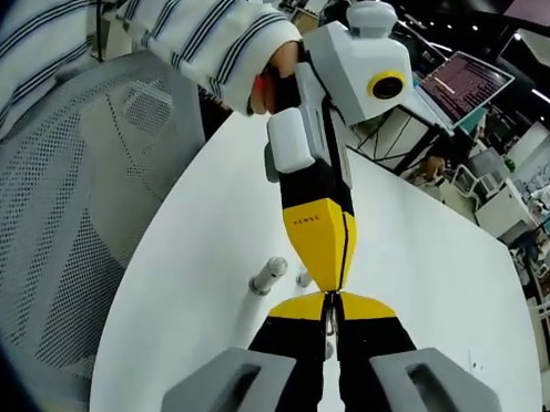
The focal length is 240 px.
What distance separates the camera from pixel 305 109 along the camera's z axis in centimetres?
11.5

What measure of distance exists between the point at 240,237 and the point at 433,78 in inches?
31.12

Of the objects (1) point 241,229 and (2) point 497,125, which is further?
(2) point 497,125

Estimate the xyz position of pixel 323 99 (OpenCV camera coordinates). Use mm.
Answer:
(31, -74, 148)

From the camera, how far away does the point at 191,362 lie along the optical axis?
18.2 cm

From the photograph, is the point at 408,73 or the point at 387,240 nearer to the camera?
the point at 408,73

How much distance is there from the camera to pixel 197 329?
0.677ft

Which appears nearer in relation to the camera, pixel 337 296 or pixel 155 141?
pixel 337 296

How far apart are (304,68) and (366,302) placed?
13.3 centimetres

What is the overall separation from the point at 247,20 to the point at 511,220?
12.073ft

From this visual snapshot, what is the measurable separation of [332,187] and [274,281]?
14.3 centimetres

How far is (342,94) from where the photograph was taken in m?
0.144

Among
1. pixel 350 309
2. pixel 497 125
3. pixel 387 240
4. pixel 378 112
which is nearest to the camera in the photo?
pixel 350 309

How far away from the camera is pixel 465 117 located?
39.2 cm

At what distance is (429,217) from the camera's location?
49.2 centimetres

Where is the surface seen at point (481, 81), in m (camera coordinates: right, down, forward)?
(0.524, -0.326, 0.365)

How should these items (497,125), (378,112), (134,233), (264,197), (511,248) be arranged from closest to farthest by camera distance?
(378,112), (134,233), (264,197), (511,248), (497,125)

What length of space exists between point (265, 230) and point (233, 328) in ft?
0.443

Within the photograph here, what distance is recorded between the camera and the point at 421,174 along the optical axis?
1.896 meters

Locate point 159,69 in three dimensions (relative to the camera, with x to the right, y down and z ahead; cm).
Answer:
(-15.6, -16.5, 23.4)

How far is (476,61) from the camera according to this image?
0.400m

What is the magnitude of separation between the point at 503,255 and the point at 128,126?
117.3 centimetres

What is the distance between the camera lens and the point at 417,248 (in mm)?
402
